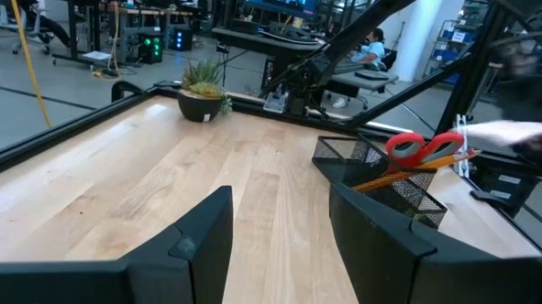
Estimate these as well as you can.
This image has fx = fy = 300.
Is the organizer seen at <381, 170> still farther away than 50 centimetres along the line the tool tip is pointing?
no
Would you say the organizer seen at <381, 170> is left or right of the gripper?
right
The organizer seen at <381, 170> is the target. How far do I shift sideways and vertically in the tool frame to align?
right by 17.0 centimetres, down by 12.3 centimetres
